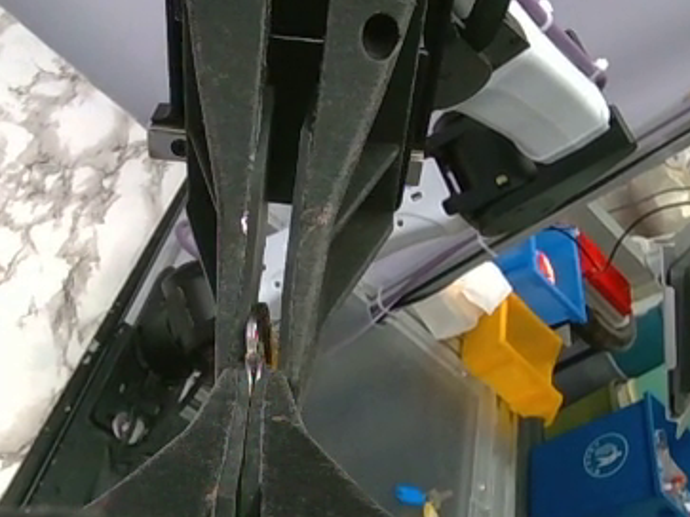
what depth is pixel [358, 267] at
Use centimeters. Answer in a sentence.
Pixel [358, 267] appears at a camera distance of 19.4 centimeters.
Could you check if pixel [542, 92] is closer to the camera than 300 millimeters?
no
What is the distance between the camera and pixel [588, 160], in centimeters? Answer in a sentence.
Seen from the camera, pixel [588, 160] lies at a depth of 50.3 centimeters.
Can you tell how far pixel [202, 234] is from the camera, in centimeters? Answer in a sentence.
The camera is separated from pixel [202, 234] by 19.7 centimeters.
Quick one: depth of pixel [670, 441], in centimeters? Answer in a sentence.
Pixel [670, 441] appears at a camera distance of 246.7 centimeters.
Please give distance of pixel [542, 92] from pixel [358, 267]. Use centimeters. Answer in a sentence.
The 3D distance between pixel [542, 92] and pixel [358, 267] comes to 26.2 centimeters.
